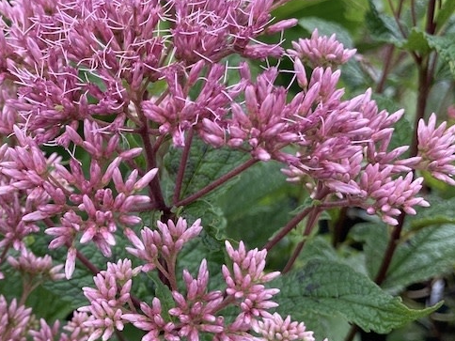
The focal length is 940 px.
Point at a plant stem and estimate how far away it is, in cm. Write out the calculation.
Pixel: (151, 165)
Endpoints: (139, 111), (164, 219)
Apparent size = sqrt((164 - 139)**2 + (219 - 111)**2) = 111 px
True size ~ 3.0 cm
Depth = focal length * true size / apparent size = 940 * 3.0 / 111 = 25.4 cm
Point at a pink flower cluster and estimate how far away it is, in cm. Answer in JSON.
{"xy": [111, 175], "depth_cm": 24.0}
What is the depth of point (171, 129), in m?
0.236
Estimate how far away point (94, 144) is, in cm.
24.1
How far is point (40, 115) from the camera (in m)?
0.238
